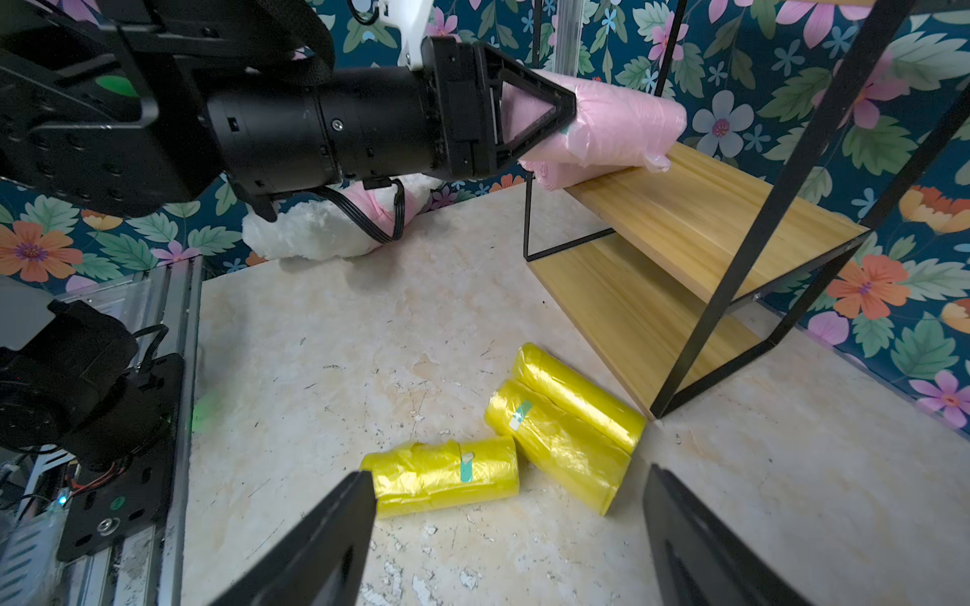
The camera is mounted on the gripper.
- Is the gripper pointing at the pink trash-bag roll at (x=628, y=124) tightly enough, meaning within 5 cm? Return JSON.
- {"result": false}
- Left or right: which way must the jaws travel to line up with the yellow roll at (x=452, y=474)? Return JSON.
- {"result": "left"}
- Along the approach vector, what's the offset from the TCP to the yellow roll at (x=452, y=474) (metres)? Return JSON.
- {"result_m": 0.132}
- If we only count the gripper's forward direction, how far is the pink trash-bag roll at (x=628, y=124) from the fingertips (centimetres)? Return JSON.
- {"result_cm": 19.3}
